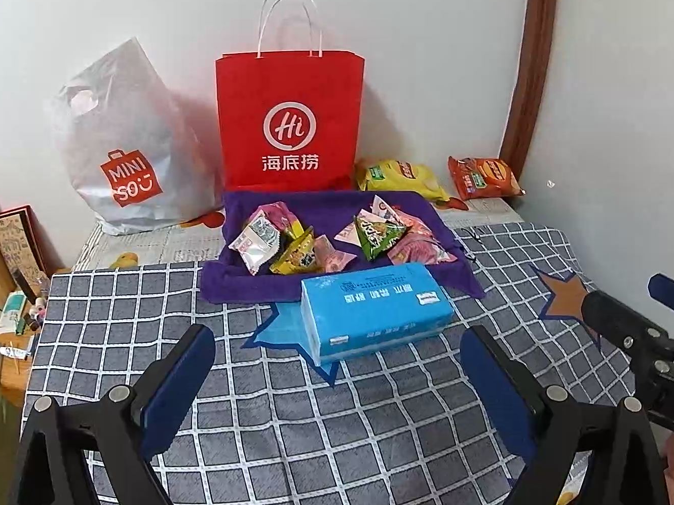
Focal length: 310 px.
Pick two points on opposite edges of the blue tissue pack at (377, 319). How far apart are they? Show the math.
Physical size: about 9.2 cm
Opposite edges: (365, 270), (385, 349)
Size in the image = sqrt((385 - 365)^2 + (349 - 270)^2) = 81 px
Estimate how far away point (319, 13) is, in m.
0.462
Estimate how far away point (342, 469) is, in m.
0.228
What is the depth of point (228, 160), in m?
0.487
